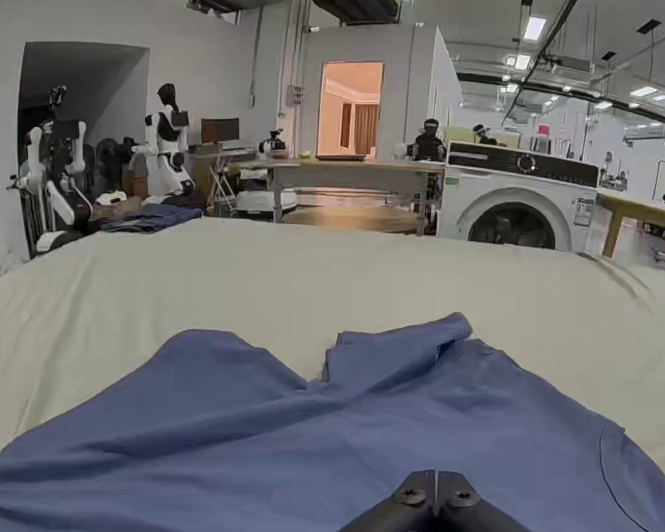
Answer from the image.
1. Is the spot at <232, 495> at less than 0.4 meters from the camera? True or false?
True.
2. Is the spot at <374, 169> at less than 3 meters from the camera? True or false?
True.
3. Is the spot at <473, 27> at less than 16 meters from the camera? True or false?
True.
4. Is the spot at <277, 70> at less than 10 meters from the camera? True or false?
True.
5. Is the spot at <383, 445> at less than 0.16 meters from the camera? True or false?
False.
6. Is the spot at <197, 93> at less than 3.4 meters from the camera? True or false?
False.
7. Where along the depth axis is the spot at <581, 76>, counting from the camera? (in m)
Approximately 5.89 meters.
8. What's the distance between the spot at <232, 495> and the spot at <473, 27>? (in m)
Approximately 8.96 meters.
